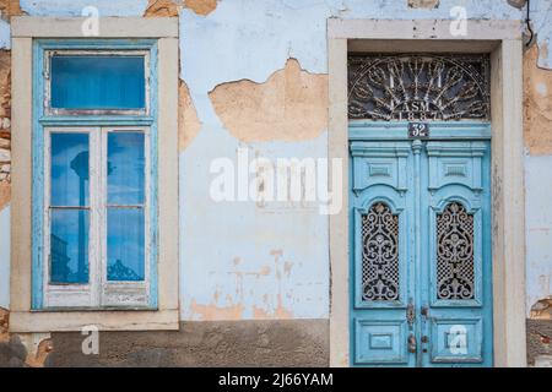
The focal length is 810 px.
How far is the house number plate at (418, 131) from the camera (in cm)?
575.4
